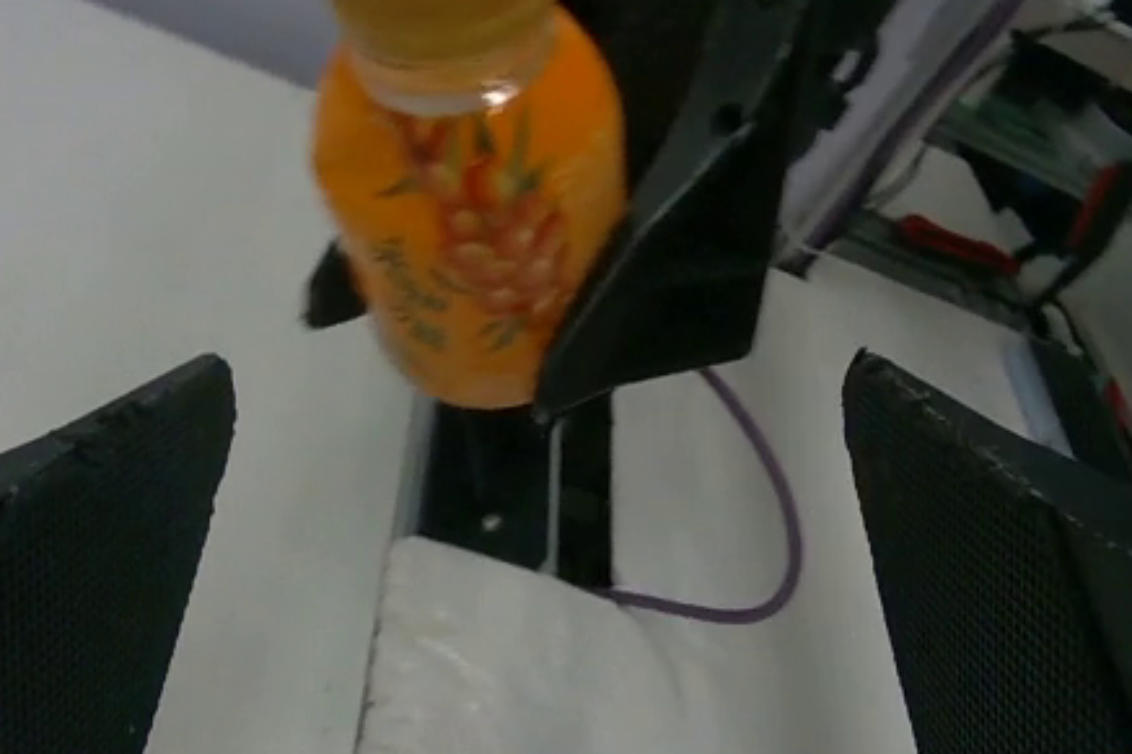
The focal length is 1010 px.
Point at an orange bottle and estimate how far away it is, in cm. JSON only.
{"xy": [470, 110], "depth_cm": 17.4}
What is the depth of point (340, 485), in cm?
51.1
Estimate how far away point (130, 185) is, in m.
0.589
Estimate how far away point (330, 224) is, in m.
0.644
